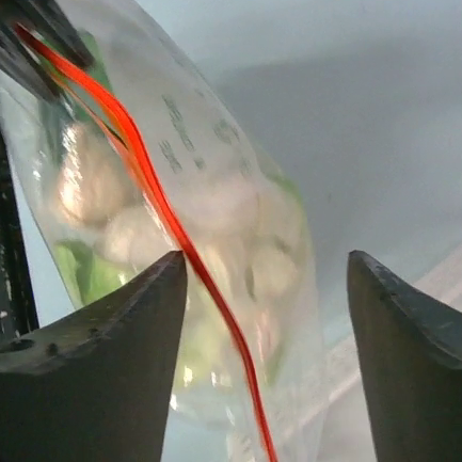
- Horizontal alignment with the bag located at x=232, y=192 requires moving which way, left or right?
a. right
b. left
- b.
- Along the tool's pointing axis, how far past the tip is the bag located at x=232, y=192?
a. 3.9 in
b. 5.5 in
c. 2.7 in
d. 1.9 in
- d.
